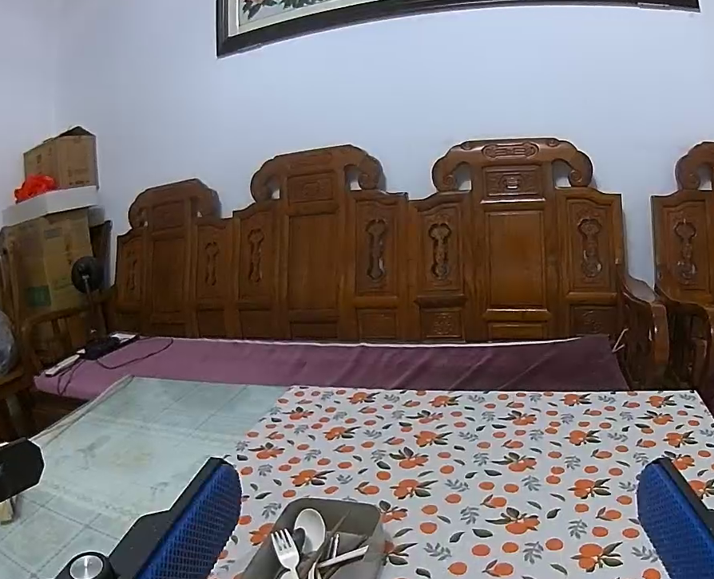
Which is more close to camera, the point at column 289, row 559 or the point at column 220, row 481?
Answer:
The point at column 220, row 481
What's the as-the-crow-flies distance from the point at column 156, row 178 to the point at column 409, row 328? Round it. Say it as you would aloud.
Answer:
One hundred thirty-five centimetres
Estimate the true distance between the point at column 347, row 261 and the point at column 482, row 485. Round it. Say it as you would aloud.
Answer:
One hundred seventeen centimetres
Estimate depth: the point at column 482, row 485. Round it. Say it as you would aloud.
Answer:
Sixty-three centimetres
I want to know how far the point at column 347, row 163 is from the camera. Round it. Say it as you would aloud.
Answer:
One hundred seventy-one centimetres
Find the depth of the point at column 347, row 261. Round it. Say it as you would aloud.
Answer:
One hundred seventy-two centimetres
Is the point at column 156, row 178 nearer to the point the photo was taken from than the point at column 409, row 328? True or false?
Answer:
False
